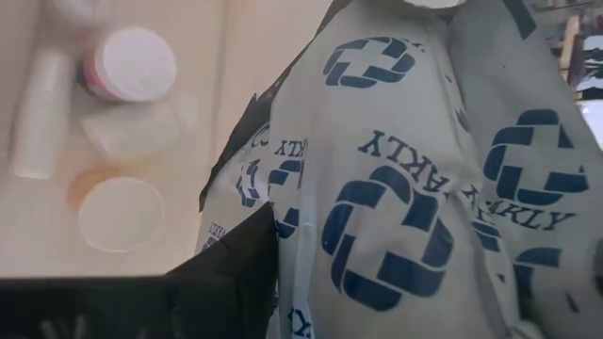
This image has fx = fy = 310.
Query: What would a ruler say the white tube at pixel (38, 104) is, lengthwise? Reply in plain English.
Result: I'd say 0.086 metres.
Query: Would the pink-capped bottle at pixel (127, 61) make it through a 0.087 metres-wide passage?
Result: yes
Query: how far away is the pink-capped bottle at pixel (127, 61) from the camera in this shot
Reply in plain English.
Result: The depth is 0.167 metres.
